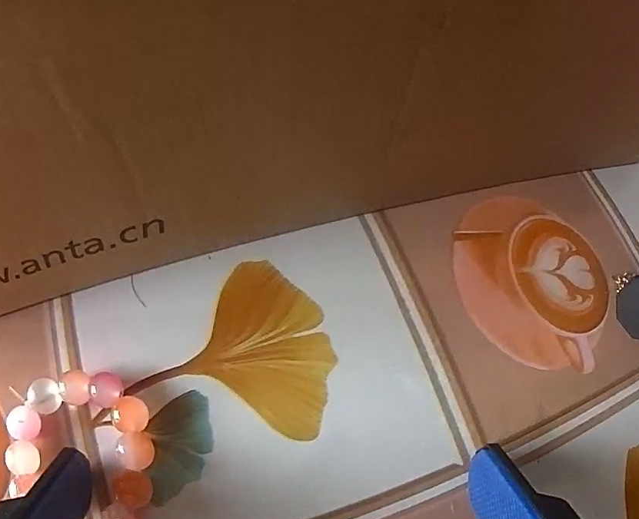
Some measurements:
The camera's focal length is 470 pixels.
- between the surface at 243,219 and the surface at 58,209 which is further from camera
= surface at 243,219
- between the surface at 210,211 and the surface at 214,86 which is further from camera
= surface at 210,211
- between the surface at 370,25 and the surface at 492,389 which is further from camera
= surface at 492,389
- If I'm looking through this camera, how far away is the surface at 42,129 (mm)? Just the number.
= 75
